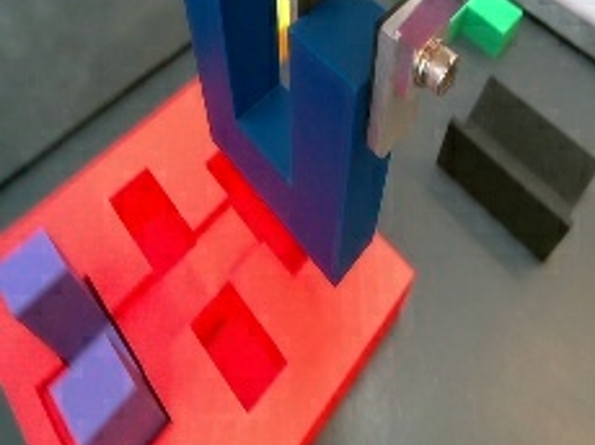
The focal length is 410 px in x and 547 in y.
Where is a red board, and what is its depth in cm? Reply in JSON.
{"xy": [247, 347], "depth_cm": 31.1}
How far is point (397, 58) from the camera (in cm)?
11.6
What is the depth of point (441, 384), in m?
0.312
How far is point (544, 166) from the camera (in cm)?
39.4
